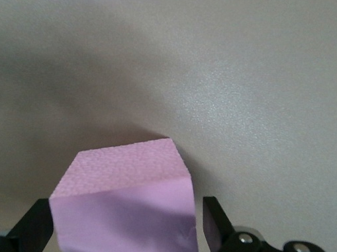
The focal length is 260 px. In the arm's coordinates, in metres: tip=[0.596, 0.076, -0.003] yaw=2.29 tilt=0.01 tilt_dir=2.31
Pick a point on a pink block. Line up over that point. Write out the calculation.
Pink block: at (123, 214)
Going straight down, the gripper lands at: (128, 200)
Gap right in the picture: about 0.001 m
Gap up in the picture: about 0.024 m (measured parallel to the ground, though from here the point appears below the landing spot)
Picture right, in the arm's axes = (cos(yaw), sin(yaw)) = (cos(2.29), sin(2.29)) = (-0.659, 0.752)
Picture up, in the arm's axes = (-sin(yaw), cos(yaw)) = (-0.752, -0.659)
Move = gap right * picture right + gap up * picture up = 0.001 * (-0.659, 0.752) + 0.024 * (-0.752, -0.659) = (-0.019, -0.015) m
Goal = tip + move = (0.596, 0.076) + (-0.019, -0.015) = (0.577, 0.061) m
Length of the move = sqrt((-0.019)^2 + (-0.015)^2) = 0.024 m
Lined up before the move (within 0.02 m)? 0.024 >= 0.02, so no
